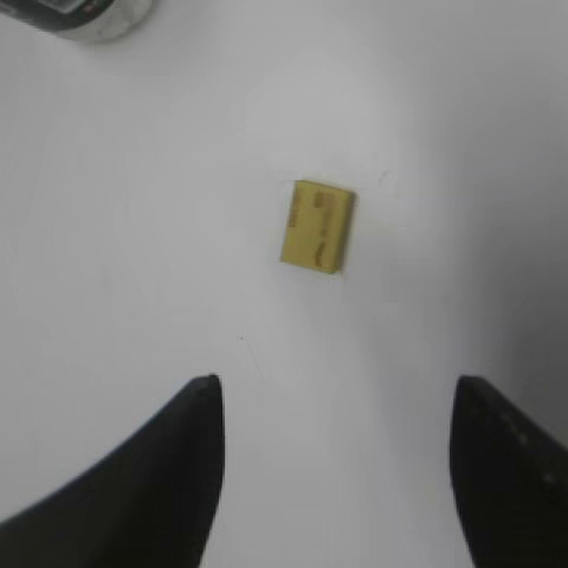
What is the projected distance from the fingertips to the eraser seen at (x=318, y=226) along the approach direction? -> 0.10 meters
